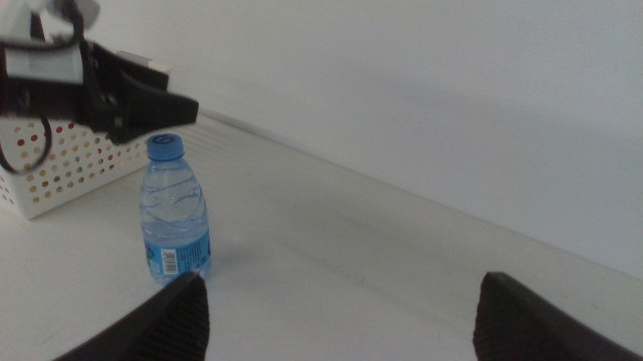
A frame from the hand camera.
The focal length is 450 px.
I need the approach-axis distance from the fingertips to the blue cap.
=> 29.3 cm
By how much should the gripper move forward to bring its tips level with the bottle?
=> 29.7 cm
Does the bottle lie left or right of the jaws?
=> Left
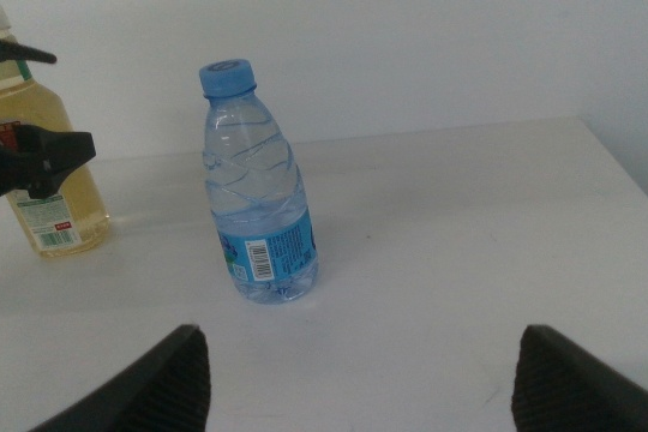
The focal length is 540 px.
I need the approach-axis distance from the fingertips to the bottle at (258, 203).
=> 22.5 cm
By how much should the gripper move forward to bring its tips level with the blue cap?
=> 22.2 cm
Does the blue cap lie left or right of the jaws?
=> Left
